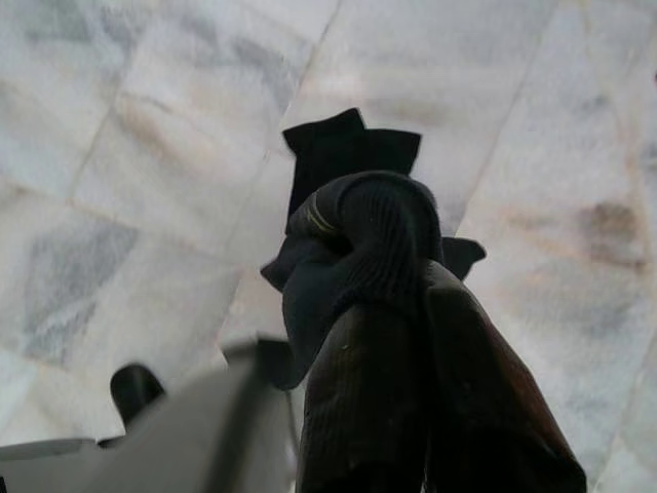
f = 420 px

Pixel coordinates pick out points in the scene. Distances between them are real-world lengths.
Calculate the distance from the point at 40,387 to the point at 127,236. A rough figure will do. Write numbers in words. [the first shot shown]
twenty-five centimetres
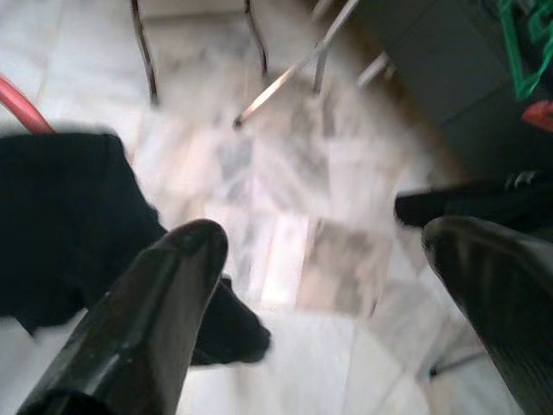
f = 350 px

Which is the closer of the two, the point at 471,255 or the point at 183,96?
the point at 471,255
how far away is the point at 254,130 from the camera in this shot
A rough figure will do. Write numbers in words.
one hundred thirteen centimetres
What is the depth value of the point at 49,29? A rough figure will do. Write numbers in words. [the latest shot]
ninety-two centimetres
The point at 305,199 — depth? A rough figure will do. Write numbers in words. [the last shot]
one hundred thirteen centimetres
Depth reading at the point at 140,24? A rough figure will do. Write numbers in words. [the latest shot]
ninety-one centimetres
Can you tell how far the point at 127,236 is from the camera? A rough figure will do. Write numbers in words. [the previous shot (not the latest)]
sixty-two centimetres
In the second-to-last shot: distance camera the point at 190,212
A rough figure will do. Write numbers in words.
sixty-three centimetres
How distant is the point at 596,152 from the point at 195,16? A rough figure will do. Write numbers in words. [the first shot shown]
sixty-eight centimetres
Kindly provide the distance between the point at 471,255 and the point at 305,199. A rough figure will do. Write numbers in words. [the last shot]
one hundred five centimetres
